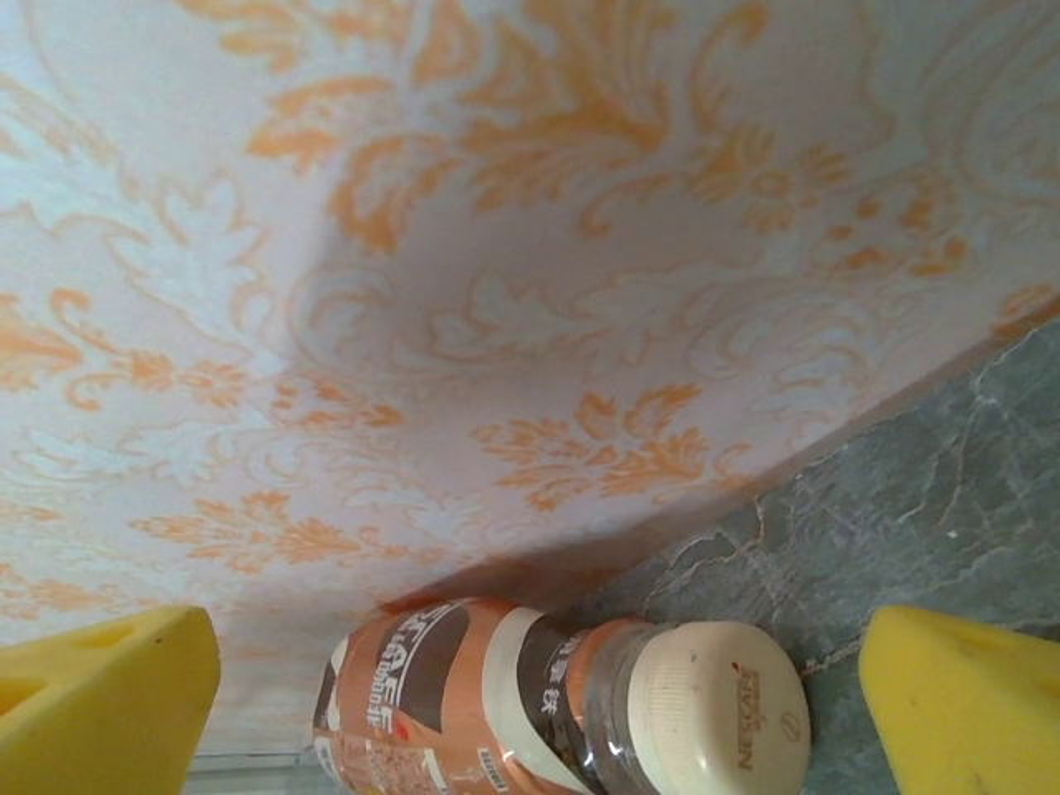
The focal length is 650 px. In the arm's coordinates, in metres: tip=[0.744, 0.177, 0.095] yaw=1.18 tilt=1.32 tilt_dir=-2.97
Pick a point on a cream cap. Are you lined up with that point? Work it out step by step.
Cream cap: at (719, 716)
Where the gripper would land if lowered straight down: (850, 658)
Error right in the image ≈ -0.006 m
Error up in the image ≈ -0.010 m
Image right, in the arm's axes = (cos(yaw), sin(yaw)) = (cos(1.18), sin(1.18)) = (0.381, 0.925)
Image up, in the arm's axes = (-sin(yaw), cos(yaw)) = (-0.925, 0.381)
Move = error right · image right + error up · image up = -0.006 · (0.381, 0.925) + (-0.010) · (-0.925, 0.381) = (0.007, -0.009) m
Target = tip + move = (0.744, 0.177) + (0.007, -0.009) = (0.751, 0.168) m
Length of the move = √(0.007² + (-0.009)²) = 0.011 m
Lined up (within 0.02 m)? 0.011 < 0.02, so yes
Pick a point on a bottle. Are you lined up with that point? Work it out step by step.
Bottle: at (469, 696)
Where the gripper would land if lowered straight down: (850, 658)
Error right in the image ≈ -0.065 m
Error up in the image ≈ -0.004 m
Image right, in the arm's axes = (cos(yaw), sin(yaw)) = (cos(1.18), sin(1.18)) = (0.381, 0.925)
Image up, in the arm's axes = (-sin(yaw), cos(yaw)) = (-0.925, 0.381)
Move = error right · image right + error up · image up = -0.065 · (0.381, 0.925) + (-0.004) · (-0.925, 0.381) = (-0.021, -0.062) m
Target = tip + move = (0.744, 0.177) + (-0.021, -0.062) = (0.723, 0.115) m
Length of the move = √((-0.021)² + (-0.062)²) = 0.065 m
Lined up (within 0.02 m)? 0.065 ≥ 0.02, so no
